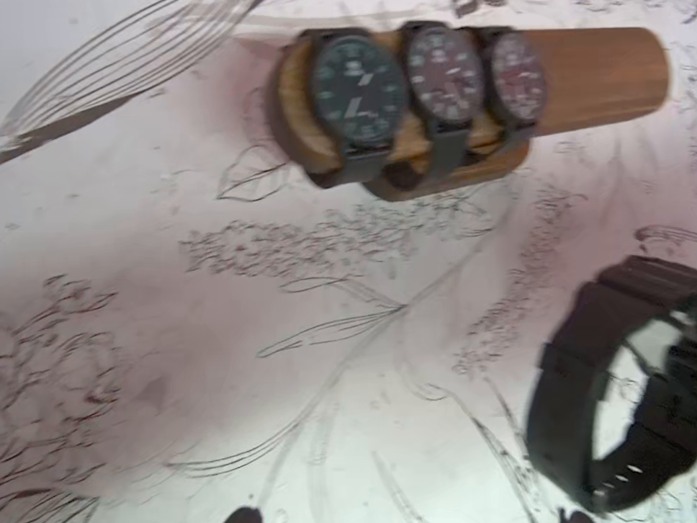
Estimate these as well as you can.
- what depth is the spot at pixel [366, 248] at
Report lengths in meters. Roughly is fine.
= 0.27
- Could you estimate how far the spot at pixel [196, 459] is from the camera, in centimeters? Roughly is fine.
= 22
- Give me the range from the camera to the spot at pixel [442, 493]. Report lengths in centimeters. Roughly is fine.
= 25
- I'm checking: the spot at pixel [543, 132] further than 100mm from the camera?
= yes
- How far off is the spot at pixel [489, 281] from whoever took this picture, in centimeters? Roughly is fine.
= 29
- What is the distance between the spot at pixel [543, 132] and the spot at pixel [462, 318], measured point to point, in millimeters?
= 108
